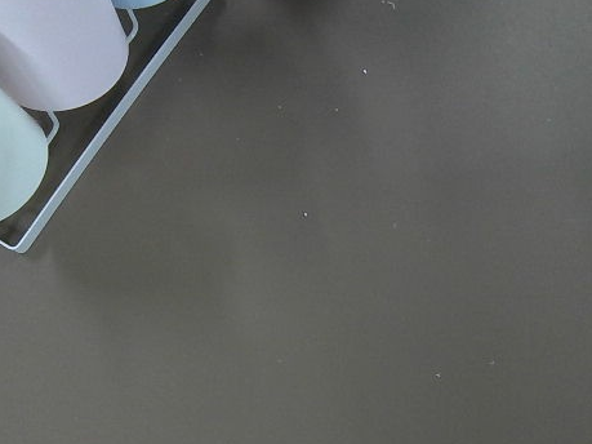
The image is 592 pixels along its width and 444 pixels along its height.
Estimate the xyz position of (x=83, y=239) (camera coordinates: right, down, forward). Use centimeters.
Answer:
(-13.9, 1.1, 38.5)

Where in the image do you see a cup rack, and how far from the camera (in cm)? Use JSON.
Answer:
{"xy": [94, 143], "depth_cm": 39.2}

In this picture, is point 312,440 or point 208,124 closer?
point 312,440

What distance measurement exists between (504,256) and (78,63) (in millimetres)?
284

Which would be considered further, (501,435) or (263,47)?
(263,47)

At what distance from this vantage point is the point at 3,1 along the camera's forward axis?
25.4 centimetres

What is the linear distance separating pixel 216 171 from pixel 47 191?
0.111 m

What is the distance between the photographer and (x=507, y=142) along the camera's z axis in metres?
0.418

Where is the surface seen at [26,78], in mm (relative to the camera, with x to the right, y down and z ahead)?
(-131, -70, 290)

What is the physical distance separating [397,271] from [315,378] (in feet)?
0.287

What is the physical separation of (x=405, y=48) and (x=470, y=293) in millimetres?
175

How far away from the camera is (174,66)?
0.416m

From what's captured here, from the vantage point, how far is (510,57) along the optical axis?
17.04 inches

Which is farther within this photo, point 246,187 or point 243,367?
point 246,187

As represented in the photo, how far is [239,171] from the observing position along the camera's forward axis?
0.402 meters

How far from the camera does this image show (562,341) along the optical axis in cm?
39.0

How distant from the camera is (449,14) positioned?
438 mm

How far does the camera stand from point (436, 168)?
41.1 centimetres
